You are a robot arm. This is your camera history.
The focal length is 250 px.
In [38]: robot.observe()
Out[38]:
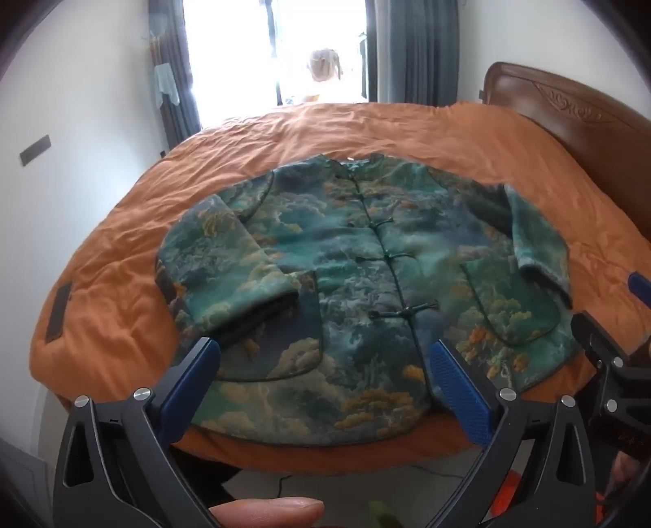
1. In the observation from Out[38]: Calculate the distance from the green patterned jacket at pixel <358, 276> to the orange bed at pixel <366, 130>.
747mm
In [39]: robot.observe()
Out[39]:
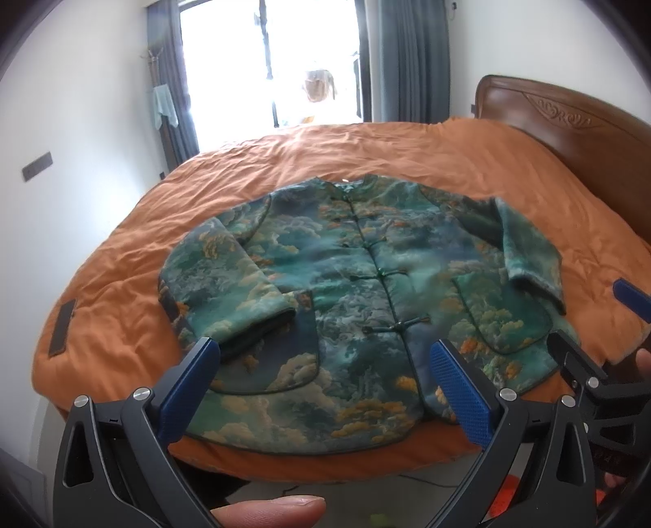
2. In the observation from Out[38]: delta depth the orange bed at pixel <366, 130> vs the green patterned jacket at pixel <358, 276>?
524mm
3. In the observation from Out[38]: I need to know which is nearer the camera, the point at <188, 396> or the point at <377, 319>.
The point at <188, 396>
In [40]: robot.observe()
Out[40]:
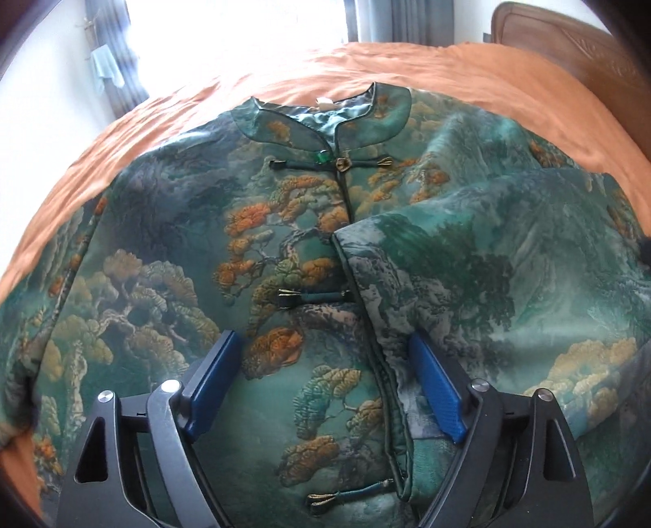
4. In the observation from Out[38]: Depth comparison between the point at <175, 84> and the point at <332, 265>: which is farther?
The point at <175, 84>
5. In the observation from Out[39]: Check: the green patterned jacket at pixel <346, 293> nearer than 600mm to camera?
Yes
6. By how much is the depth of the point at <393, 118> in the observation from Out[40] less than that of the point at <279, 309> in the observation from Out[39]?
95mm
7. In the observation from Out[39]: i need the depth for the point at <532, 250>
348mm
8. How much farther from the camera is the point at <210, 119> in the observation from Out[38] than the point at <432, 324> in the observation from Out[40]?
2088mm
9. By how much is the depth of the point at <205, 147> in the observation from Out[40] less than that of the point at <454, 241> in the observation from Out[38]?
190mm
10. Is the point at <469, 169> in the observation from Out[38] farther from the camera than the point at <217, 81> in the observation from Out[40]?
Yes
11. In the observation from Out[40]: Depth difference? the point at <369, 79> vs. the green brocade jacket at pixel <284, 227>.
186mm
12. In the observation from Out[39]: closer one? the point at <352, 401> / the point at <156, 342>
The point at <352, 401>
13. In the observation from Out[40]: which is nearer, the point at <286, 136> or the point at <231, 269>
The point at <231, 269>
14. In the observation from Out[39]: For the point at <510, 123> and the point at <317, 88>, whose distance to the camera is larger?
The point at <317, 88>
